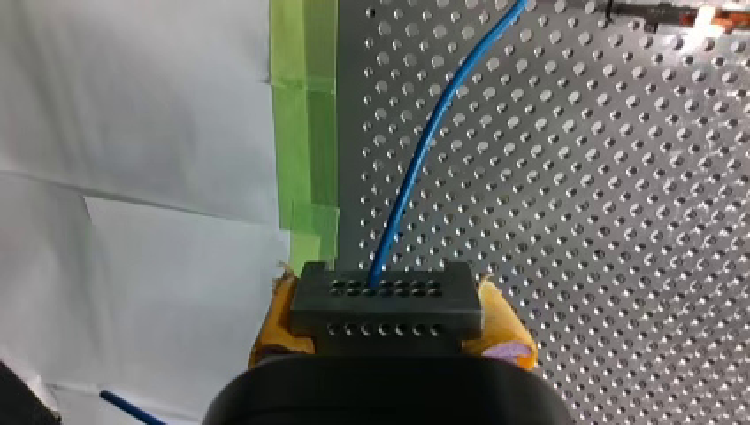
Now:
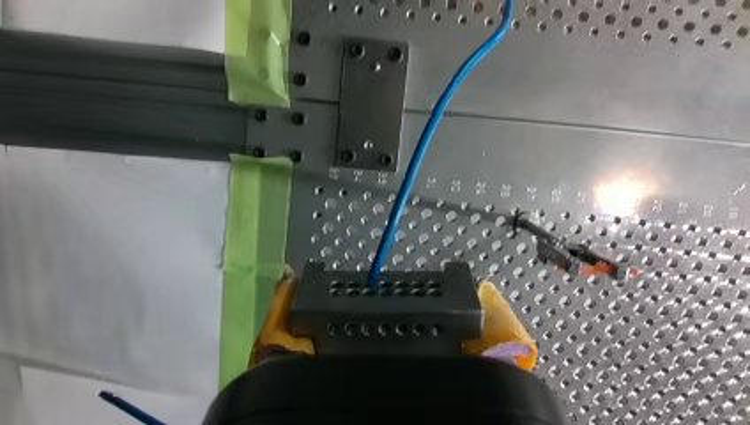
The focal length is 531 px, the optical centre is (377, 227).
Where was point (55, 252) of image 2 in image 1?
[97, 76]
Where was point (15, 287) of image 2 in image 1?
[64, 117]
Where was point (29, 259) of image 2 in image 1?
[72, 85]
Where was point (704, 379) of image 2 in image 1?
out of view
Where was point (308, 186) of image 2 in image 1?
out of view
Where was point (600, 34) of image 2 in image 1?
out of view
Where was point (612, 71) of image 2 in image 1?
out of view
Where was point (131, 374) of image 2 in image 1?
[192, 202]
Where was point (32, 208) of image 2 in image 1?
[65, 27]
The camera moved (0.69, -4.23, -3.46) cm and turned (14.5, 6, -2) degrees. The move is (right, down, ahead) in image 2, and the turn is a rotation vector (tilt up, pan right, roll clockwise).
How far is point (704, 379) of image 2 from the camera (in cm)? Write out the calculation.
Match in image 1: out of view, so can't triangulate
Depth ≈ 44.6 cm
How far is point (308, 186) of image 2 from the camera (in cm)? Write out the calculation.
Match in image 1: out of view, so can't triangulate
Depth ≈ 43.3 cm
